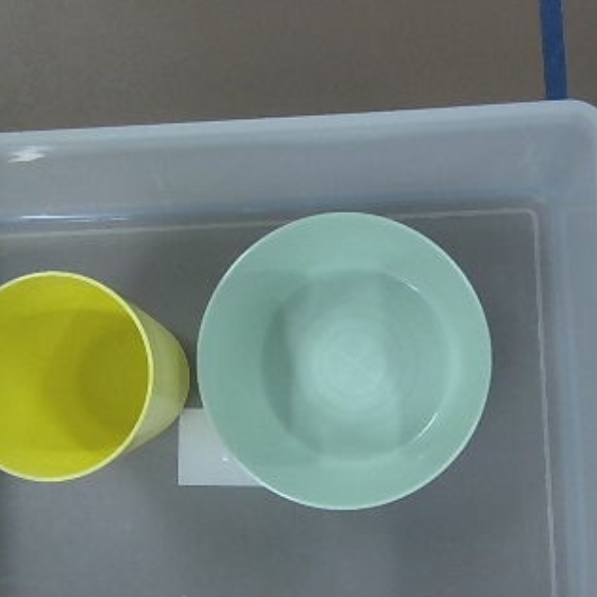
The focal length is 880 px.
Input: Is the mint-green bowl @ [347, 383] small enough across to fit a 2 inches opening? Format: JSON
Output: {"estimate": false}
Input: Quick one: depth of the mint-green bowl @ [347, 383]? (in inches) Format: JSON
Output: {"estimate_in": 15.7}
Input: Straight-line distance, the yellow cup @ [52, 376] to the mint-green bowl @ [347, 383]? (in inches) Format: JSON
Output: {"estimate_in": 5.0}
